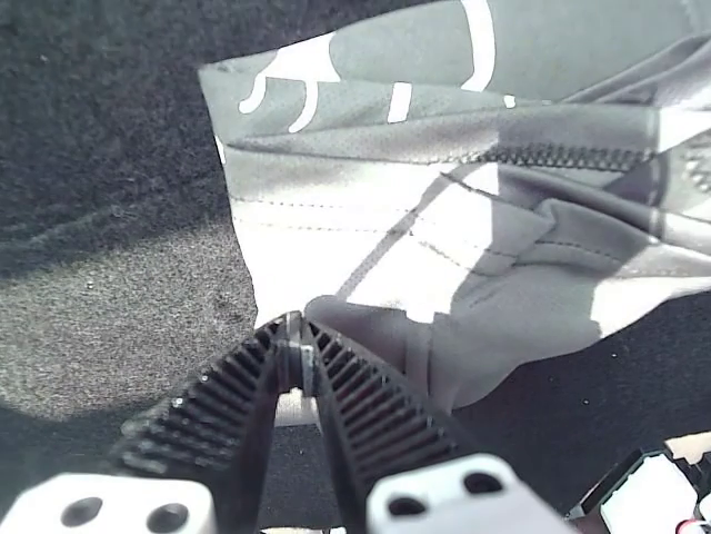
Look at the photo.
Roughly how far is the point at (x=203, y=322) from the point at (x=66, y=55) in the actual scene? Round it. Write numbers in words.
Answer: ten centimetres
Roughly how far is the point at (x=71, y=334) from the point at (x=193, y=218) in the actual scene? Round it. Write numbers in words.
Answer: seven centimetres
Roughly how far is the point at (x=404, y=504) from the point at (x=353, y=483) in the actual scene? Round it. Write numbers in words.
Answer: one centimetre
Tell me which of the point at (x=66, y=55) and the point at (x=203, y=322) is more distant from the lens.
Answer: the point at (x=203, y=322)
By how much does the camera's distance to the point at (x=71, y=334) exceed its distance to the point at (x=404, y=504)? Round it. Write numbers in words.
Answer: twelve centimetres
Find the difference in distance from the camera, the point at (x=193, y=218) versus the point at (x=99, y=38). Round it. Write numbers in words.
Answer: three centimetres
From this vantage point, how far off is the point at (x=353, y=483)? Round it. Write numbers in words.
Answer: eight centimetres
